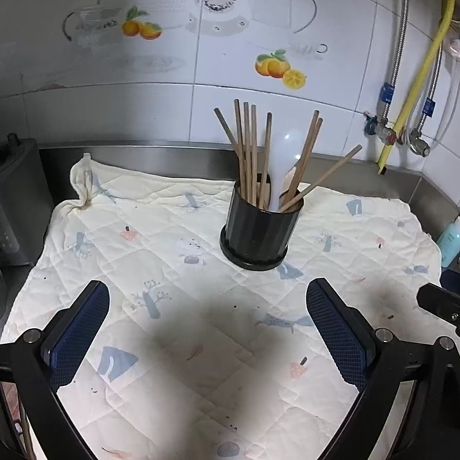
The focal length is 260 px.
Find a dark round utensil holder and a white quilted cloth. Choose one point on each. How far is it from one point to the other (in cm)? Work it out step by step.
Dark round utensil holder: pixel (255, 237), depth ≈ 35.0 cm
White quilted cloth: pixel (209, 359), depth ≈ 26.2 cm
Offset in the image plane ≈ 15.0 cm
Depth offset = 35.0 − 26.2 = 8.8 cm
Distance = √(offset in the image plane² + depth offset²) = √(15.0² + 8.8²) = 17.4 cm
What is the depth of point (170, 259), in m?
0.379
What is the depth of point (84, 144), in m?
0.420
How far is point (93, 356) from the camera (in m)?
0.242
